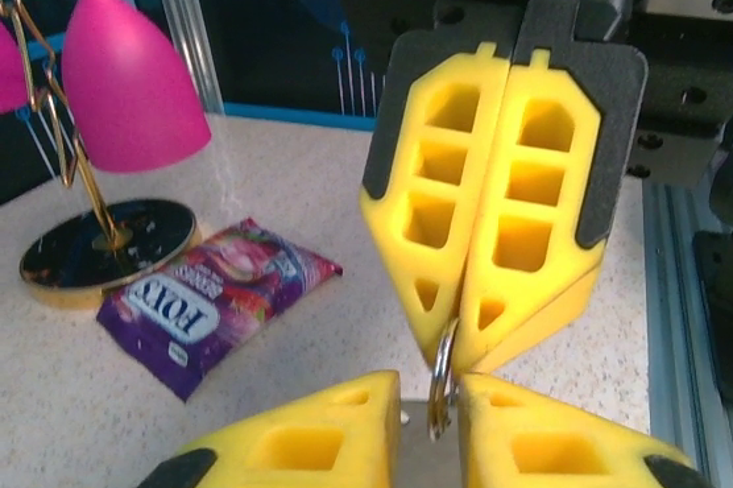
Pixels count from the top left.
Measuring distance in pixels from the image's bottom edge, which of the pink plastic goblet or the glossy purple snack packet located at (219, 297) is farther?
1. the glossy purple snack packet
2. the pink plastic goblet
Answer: 2
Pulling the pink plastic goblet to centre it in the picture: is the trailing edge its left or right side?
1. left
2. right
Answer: 1
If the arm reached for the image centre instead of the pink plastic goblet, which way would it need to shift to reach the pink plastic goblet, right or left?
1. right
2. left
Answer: 2
